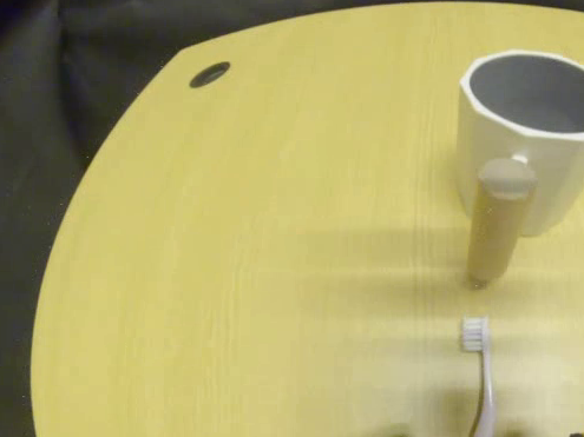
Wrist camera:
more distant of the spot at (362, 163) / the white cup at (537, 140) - the spot at (362, 163)
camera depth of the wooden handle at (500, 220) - 13.8cm
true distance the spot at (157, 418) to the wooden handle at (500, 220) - 27.8cm
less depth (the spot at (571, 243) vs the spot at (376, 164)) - the spot at (571, 243)
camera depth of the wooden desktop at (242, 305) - 26.4cm
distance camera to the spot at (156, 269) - 31.8cm
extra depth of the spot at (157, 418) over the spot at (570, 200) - 5.5cm
